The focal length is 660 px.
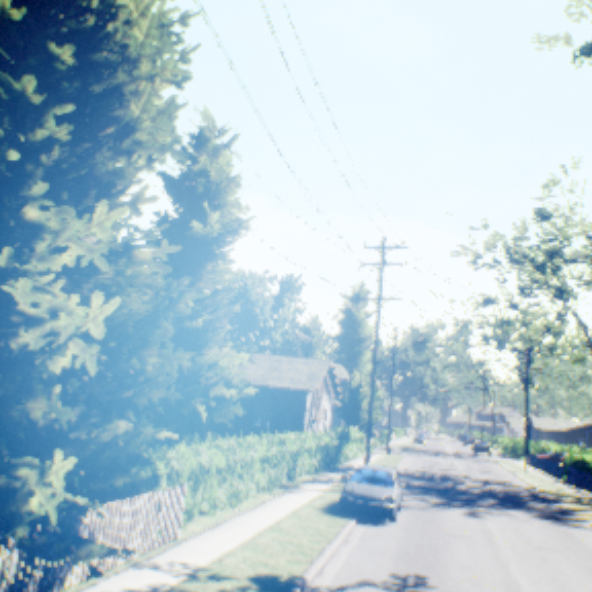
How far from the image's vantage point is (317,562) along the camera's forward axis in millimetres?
15335

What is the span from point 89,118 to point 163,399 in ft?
15.0

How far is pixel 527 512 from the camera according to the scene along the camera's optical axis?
3006 centimetres

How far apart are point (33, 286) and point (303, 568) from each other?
942cm

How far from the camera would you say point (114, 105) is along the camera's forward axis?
1028cm

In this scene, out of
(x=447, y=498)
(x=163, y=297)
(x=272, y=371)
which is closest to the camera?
(x=163, y=297)

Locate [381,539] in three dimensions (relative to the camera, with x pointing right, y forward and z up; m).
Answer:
(2.42, 19.68, -6.97)

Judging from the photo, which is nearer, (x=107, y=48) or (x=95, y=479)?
(x=95, y=479)

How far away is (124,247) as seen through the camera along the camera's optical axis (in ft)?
32.2

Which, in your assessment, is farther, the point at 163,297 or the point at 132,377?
the point at 132,377

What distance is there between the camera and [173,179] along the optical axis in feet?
128

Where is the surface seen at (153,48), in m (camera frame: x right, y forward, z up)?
(-2.23, 9.88, 3.86)

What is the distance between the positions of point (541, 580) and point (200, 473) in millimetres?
8947

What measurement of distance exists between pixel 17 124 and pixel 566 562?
18.5 m

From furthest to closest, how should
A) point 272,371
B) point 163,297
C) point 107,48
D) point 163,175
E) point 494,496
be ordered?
1. point 272,371
2. point 163,175
3. point 494,496
4. point 107,48
5. point 163,297

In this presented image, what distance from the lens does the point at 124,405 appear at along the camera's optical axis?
10020 millimetres

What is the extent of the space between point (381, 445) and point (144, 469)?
66655 millimetres

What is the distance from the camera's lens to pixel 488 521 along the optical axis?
26.1 m

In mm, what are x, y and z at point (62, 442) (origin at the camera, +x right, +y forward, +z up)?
(-3111, 8799, -1914)

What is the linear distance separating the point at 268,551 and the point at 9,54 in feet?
39.8

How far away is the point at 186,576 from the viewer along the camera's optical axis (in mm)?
12874

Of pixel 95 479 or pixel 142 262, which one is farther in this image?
pixel 142 262

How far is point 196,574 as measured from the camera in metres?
13.1
